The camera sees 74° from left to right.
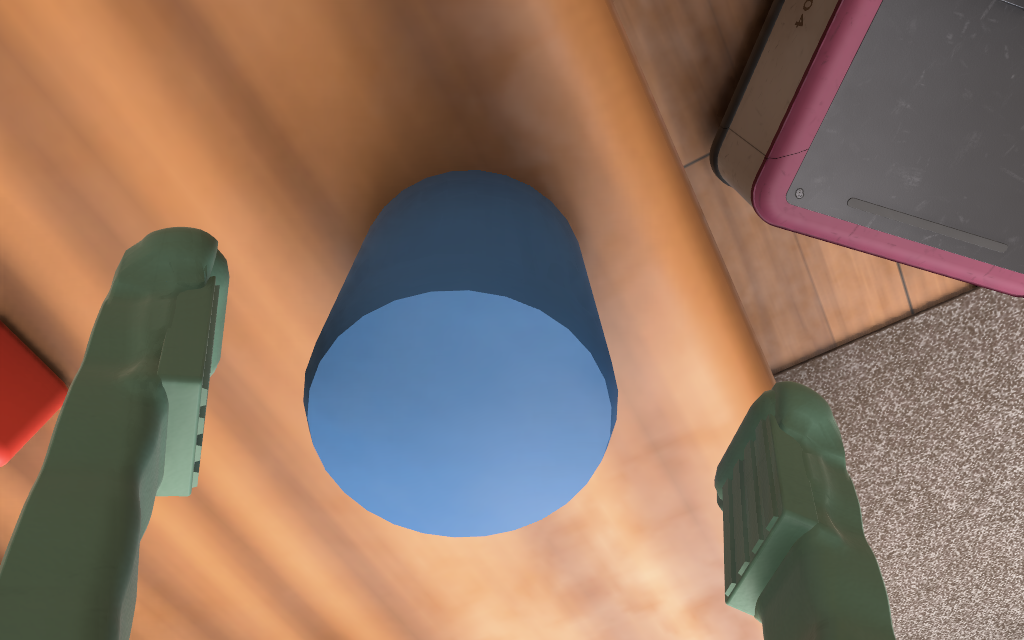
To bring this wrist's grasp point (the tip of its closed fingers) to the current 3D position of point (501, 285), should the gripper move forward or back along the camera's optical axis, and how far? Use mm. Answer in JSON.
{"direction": "back", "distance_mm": 19}

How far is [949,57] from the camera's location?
653 mm

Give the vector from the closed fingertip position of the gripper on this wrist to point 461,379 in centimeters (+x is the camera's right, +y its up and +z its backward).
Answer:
(-0.5, -0.1, 1.5)

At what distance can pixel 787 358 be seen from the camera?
109.3 centimetres

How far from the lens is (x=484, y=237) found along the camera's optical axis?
13.1cm

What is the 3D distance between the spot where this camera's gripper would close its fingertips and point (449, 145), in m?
0.063

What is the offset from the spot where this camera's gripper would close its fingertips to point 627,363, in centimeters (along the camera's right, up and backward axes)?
(3.7, -0.3, -6.2)

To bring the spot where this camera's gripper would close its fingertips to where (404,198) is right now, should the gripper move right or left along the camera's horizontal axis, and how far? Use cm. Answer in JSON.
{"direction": "left", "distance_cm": 2.2}

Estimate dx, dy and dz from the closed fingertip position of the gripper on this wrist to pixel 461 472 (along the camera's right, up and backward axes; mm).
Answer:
(-6, -19, 6)

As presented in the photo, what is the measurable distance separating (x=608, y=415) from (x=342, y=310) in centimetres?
5.2

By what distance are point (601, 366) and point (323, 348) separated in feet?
0.162

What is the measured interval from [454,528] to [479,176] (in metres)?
0.081

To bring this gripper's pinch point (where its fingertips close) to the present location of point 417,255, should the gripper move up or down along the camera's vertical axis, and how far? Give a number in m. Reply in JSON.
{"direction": "up", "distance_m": 0.022}

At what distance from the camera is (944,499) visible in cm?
122.3

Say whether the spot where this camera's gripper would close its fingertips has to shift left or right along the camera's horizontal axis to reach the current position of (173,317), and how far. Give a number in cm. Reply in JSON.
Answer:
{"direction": "left", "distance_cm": 4.6}

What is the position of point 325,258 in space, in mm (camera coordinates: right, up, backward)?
(-49, 16, -181)

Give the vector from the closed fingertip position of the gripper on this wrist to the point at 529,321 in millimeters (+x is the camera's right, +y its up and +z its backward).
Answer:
(7, 10, 19)

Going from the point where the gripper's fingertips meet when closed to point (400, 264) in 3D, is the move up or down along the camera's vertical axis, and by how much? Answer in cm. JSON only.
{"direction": "up", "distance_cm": 2.0}

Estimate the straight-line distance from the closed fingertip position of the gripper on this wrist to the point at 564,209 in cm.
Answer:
5.8

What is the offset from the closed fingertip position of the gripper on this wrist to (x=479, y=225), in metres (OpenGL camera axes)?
(-0.003, 0.029, -0.001)
